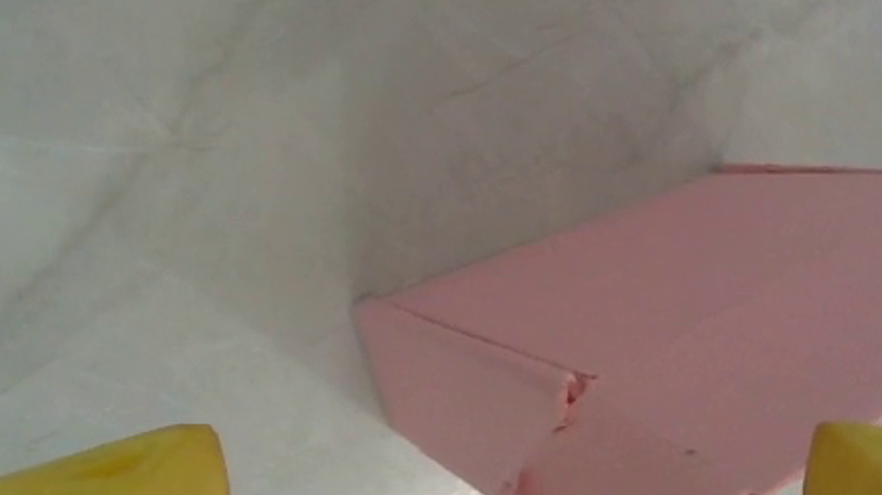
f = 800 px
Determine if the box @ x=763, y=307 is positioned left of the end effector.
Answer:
no
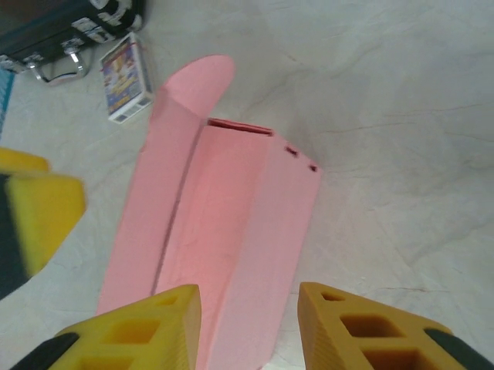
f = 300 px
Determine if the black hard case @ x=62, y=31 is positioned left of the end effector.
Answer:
yes
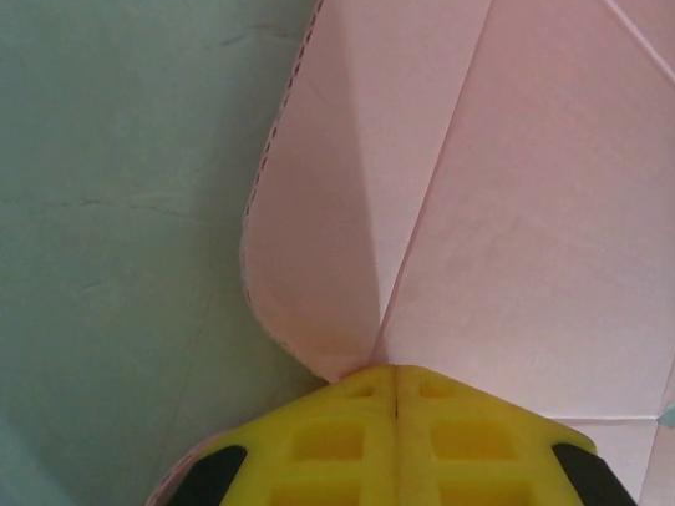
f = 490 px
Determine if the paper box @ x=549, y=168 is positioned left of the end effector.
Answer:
no
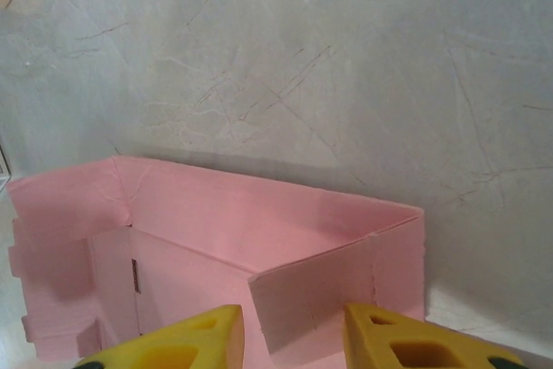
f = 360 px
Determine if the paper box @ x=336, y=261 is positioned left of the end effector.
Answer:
no
